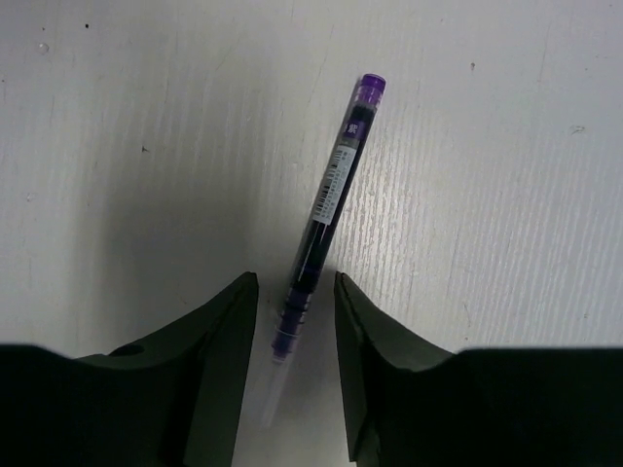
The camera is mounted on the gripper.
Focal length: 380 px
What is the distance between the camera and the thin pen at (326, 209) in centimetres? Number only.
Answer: 14.9
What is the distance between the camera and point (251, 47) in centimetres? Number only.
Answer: 14.1
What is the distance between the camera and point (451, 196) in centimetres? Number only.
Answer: 15.3
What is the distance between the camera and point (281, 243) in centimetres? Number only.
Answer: 15.0
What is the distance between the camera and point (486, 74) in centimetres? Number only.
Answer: 14.9
